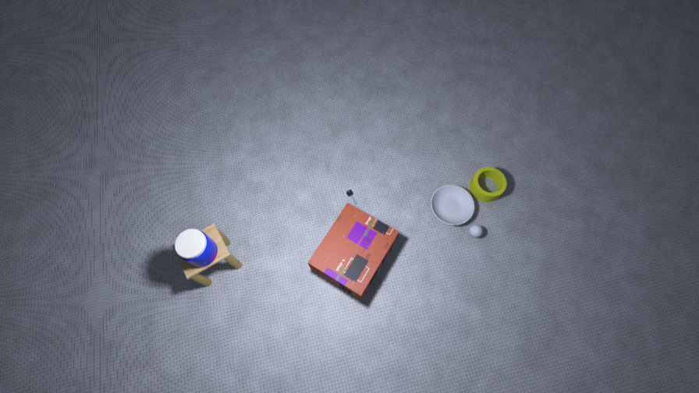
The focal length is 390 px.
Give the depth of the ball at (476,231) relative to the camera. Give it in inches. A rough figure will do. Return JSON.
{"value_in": 45}
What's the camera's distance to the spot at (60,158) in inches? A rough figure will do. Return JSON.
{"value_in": 52}
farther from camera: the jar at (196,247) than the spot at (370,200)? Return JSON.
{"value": false}
